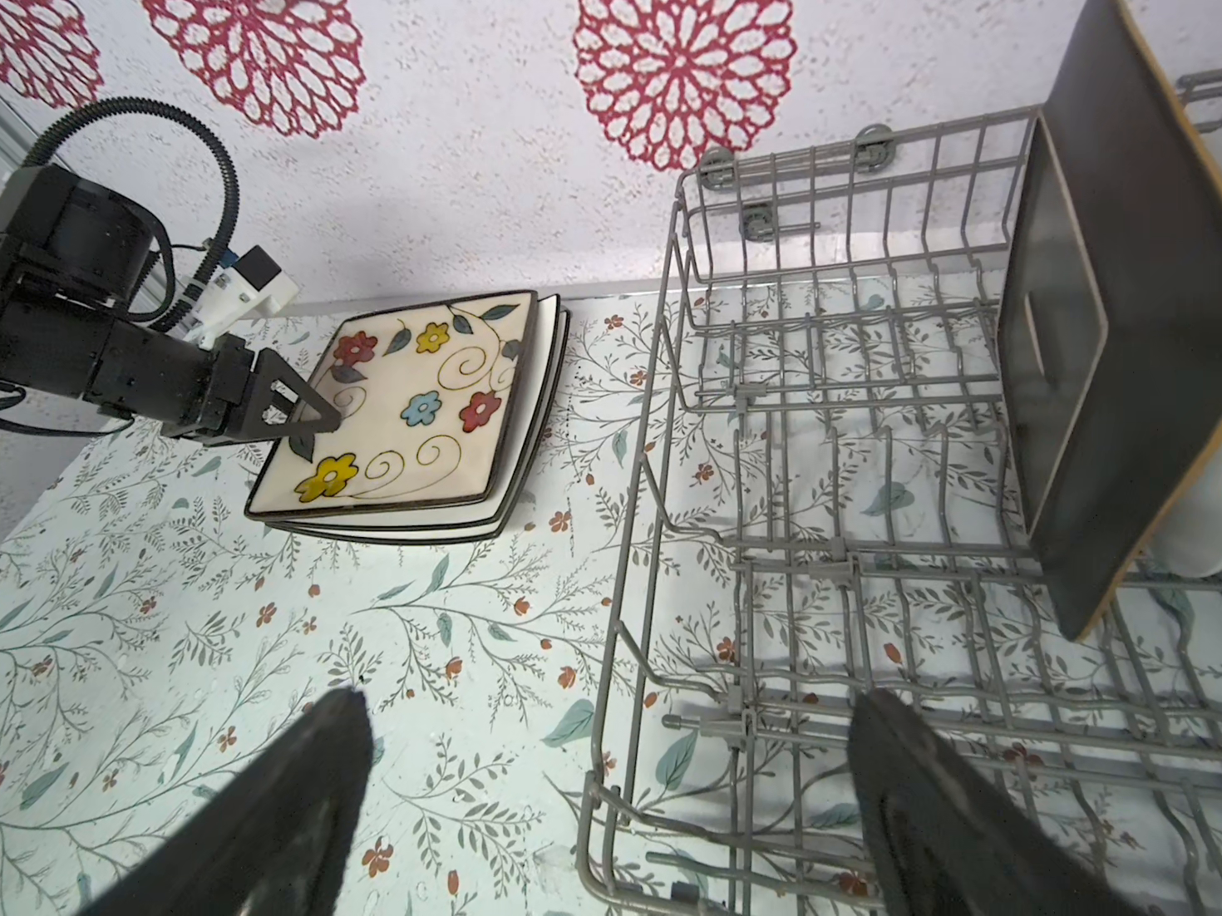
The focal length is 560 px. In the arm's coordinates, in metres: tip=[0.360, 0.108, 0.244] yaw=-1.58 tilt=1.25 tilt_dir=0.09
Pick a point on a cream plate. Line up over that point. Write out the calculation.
Cream plate: at (406, 412)
Where the gripper would land: (747, 871)
Gap right in the picture ≈ -0.228 m
Gap up in the picture ≈ 0.290 m
Picture right, in the arm's axes = (cos(yaw), sin(yaw)) = (cos(-1.58), sin(-1.58)) = (-0.009, -1.000)
Picture up, in the arm's axes = (-sin(yaw), cos(yaw)) = (1.000, -0.009)
Move = gap right × picture right + gap up × picture up = -0.228 × (-0.009, -1.000) + 0.290 × (1.000, -0.009) = (0.292, 0.225) m
Goal = tip + move = (0.360, 0.108) + (0.292, 0.225) = (0.652, 0.333) m
Distance to move = √(0.292² + 0.225²) = 0.369 m
Already lined up (within 0.02 m)? 0.369 ≥ 0.02, so no
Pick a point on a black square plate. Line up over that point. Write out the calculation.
Black square plate: at (1114, 307)
Where the gripper would land: (747, 871)
Gap right in the picture ≈ 0.156 m
Gap up in the picture ≈ 0.114 m
Picture right, in the arm's axes = (cos(yaw), sin(yaw)) = (cos(-1.58), sin(-1.58)) = (-0.009, -1.000)
Picture up, in the arm's axes = (-sin(yaw), cos(yaw)) = (1.000, -0.009)
Move = gap right × picture right + gap up × picture up = 0.156 × (-0.009, -1.000) + 0.114 × (1.000, -0.009) = (0.113, -0.157) m
Goal = tip + move = (0.360, 0.108) + (0.113, -0.157) = (0.473, -0.049) m
Distance to move = √(0.113² + (-0.157)²) = 0.193 m
Already lined up (within 0.02 m)? 0.193 ≥ 0.02, so no
